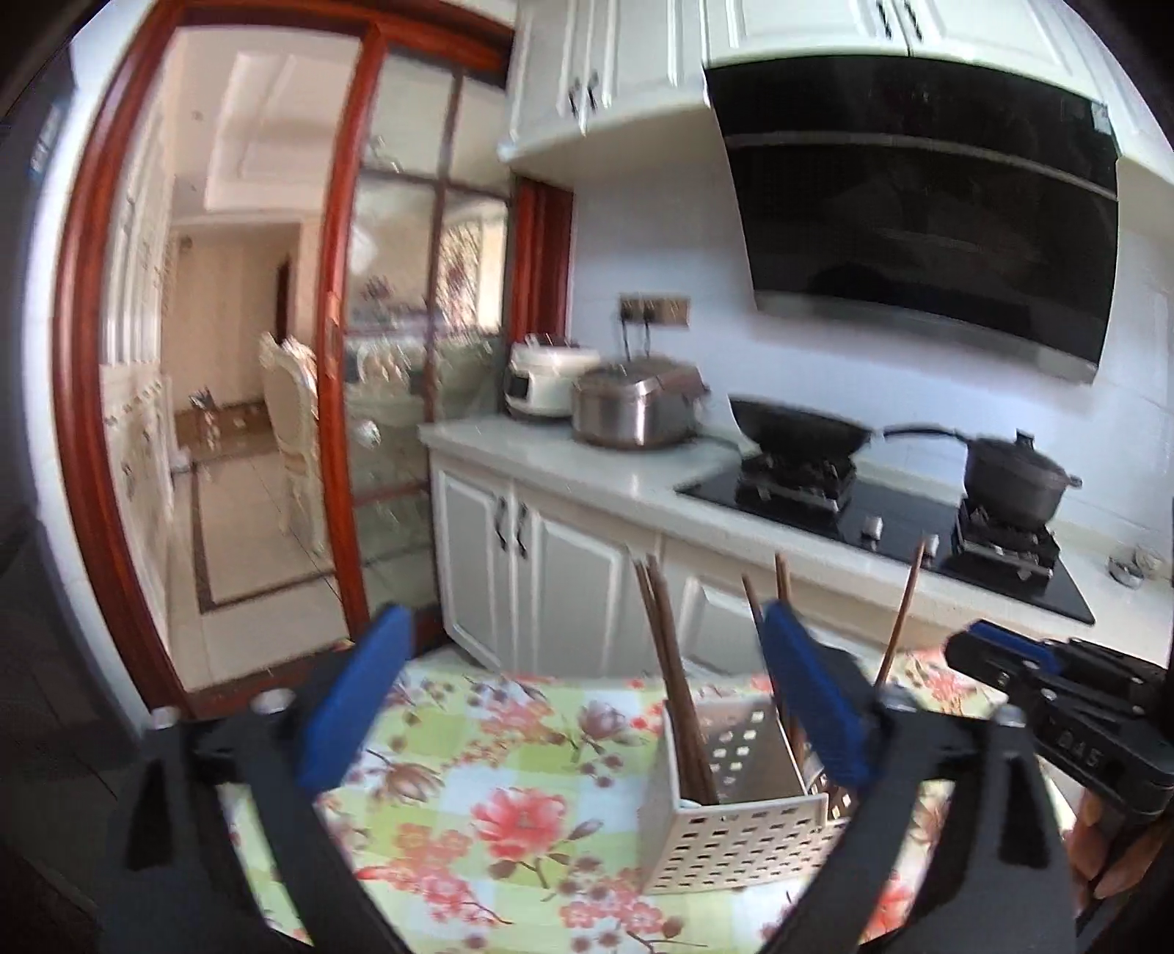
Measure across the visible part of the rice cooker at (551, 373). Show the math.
Real size ≈ 22.0 cm
Edge pixels: (544, 418), (557, 344)
Size in pixels = √((557 − 544)² + (418 − 344)²) = 75 px
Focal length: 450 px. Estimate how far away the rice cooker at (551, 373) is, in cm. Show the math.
Depth = focal length × real size ÷ size in pixels = 450 × 22.0 ÷ 75 = 132.0 cm
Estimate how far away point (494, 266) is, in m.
1.438
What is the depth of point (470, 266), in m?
1.370
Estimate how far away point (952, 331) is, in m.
0.745
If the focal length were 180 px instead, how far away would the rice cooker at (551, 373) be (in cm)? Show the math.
Depth = focal length × real size ÷ size in pixels = 180 × 22.0 ÷ 75 = 52.8 cm
